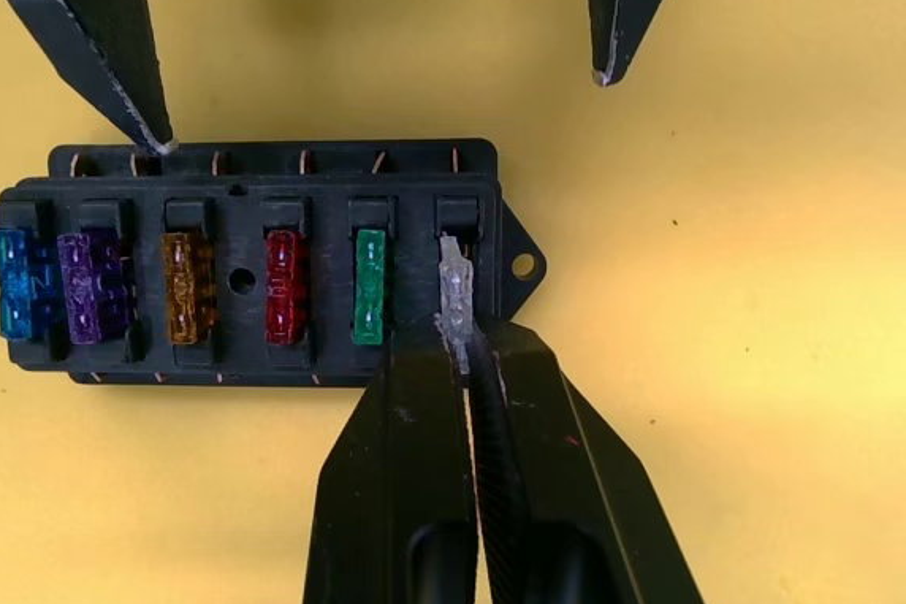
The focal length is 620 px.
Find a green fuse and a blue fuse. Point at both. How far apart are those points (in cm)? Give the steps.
Green fuse: pixel (369, 302), depth ≈ 11.3 cm
Blue fuse: pixel (30, 309), depth ≈ 11.6 cm
Offset in the image plane ≈ 6.5 cm
Depth offset = 11.6 − 11.3 = 0.3 cm
Total distance = √(offset in the image plane² + depth offset²) = √(6.5² + 0.3²) = 6.5 cm
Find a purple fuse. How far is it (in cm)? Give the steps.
Pixel: (98, 297)
Edge pixels: (88, 229), (104, 339)
Span in the image = √((104 − 88)² + (339 − 229)²) = 111 px
True span ≈ 2.1 cm
Distance from the camera = focal length × true span ÷ span in the image = 620 × 2.1 ÷ 111 = 11.7 cm
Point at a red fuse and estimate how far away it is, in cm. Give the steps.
Pixel: (284, 243)
Edge pixels: (286, 230), (286, 343)
Span in the image = 343 − 230 = 113 px
True span ≈ 2.1 cm
Distance from the camera = focal length × true span ÷ span in the image = 620 × 2.1 ÷ 113 = 11.5 cm
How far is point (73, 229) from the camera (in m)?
0.120
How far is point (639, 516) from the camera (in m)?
0.061
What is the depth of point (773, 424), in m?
0.141
